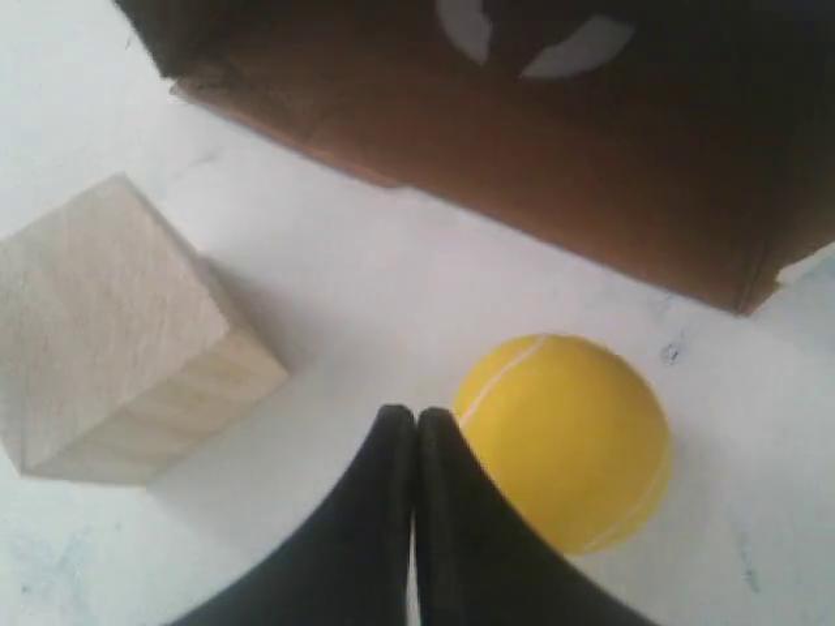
How far off are the gripper fingertips from the pale wooden cube @ (119,327) (inches)? Return JSON.
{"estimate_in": 3.4}
how much do we shift the wrist sideways to center the fingers on the open cardboard box @ (548,171)
In inches, please. Return JSON. Count left as positive.
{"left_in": -2.0}
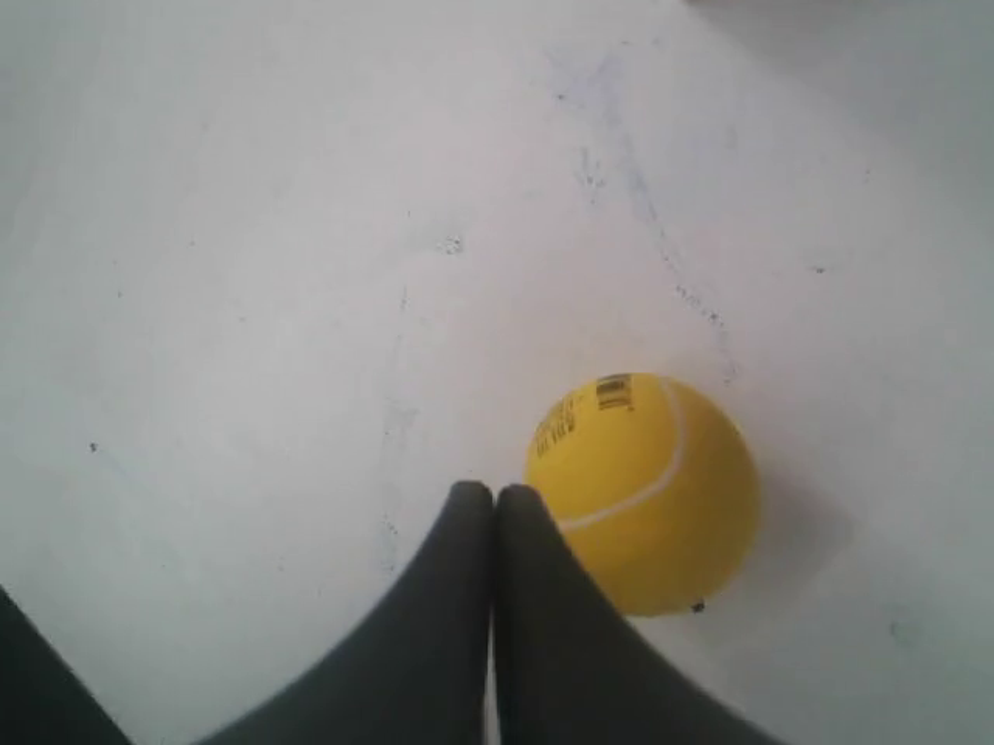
How far off are the gripper fingertips from the yellow tennis ball @ (645,491) (inches)? Return JSON.
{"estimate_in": 2.0}
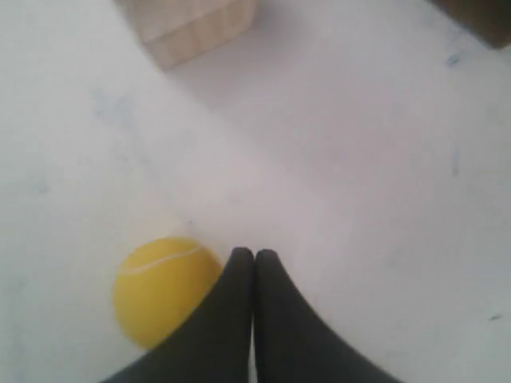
How far off are the gripper fingertips from the pale wooden cube @ (196,27) (inches)? Return JSON.
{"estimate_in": 4.6}
